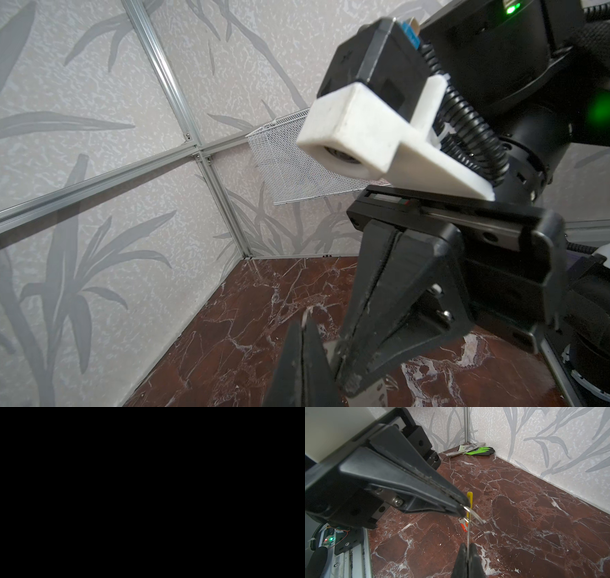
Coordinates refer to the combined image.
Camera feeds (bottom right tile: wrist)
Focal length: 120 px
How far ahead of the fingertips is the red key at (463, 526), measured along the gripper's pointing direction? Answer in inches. 9.2 inches
